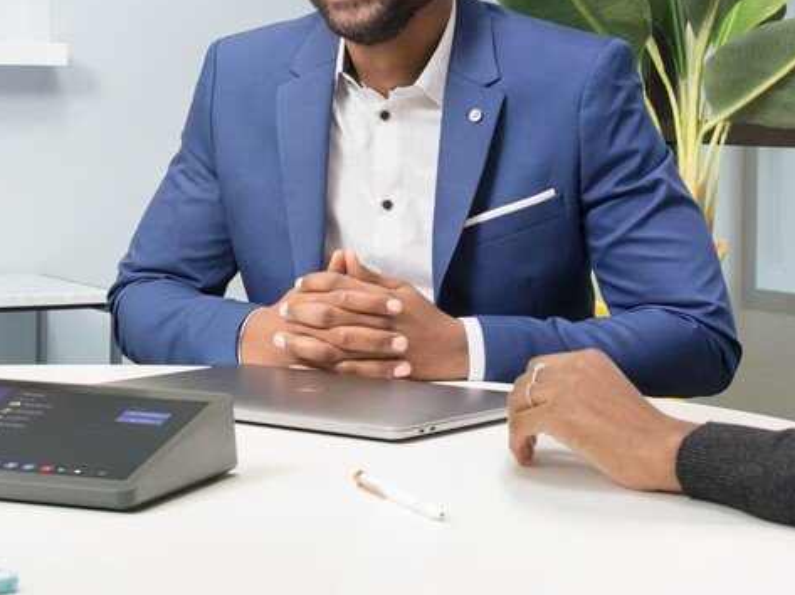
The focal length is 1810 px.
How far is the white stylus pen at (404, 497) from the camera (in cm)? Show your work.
Edges: (352, 476), (445, 520)
Physical size across the view: about 7.3 cm
Apparent size = sqrt((445 - 352)^2 + (520 - 476)^2) = 103 px
Distance = focal length * physical size / apparent size = 1810 * 7.3 / 103 = 128.3 cm
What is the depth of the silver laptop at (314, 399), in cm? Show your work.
Edges: (122, 382), (507, 417)
Physical size across the view: about 35.9 cm
Apparent size = sqrt((507 - 122)^2 + (417 - 382)^2) = 387 px
Distance = focal length * physical size / apparent size = 1810 * 35.9 / 387 = 167.9 cm
